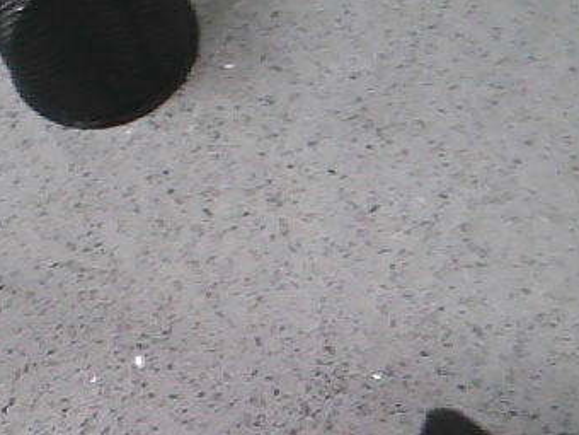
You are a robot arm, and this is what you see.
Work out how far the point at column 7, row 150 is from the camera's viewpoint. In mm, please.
334
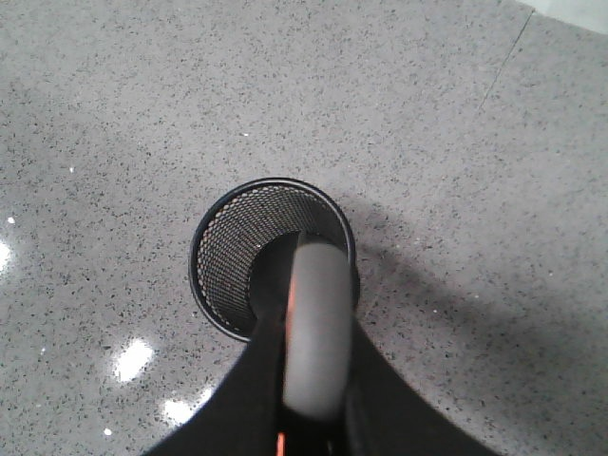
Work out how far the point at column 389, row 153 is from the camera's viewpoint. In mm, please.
354
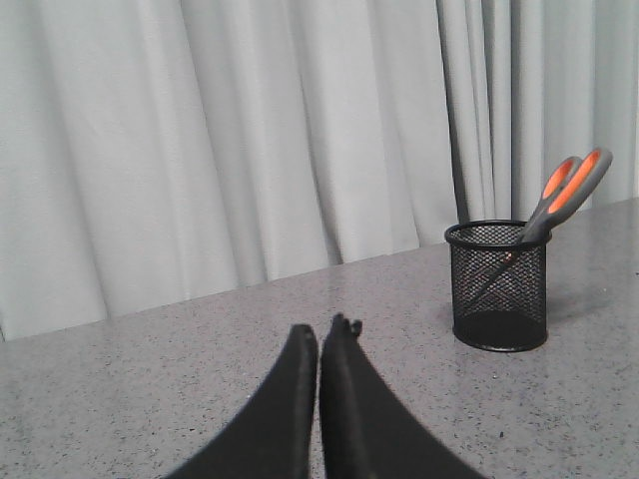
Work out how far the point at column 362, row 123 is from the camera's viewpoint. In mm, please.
665
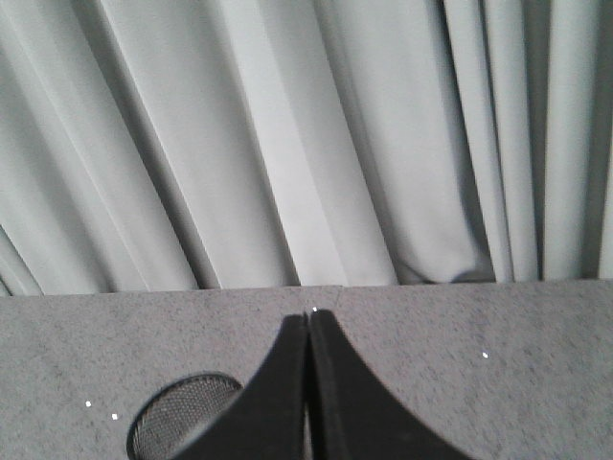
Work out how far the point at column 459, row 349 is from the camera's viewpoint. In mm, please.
469
